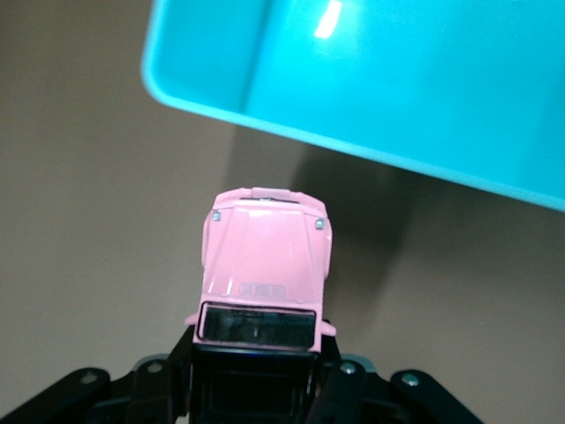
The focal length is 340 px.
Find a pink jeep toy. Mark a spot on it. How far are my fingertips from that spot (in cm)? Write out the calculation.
Where the fingertips would meet: at (261, 337), depth: about 16.4 cm
Pink jeep toy: at (267, 236), depth: about 12.3 cm
Ahead = object depth - fingertip depth = 12.3 - 16.4 = -4.1 cm
Right of the fingertips: about 0.5 cm
Down from the fingertips: about -5.2 cm
Distance = sqrt(ahead^2 + right^2 + down^2) = sqrt((-4.1)^2 + 0.5^2 + (-5.2)^2) = 6.6 cm
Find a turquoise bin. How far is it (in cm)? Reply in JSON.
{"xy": [444, 88], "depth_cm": 20.8}
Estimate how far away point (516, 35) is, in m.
0.200
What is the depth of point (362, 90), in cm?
21.5
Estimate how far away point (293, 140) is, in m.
0.222
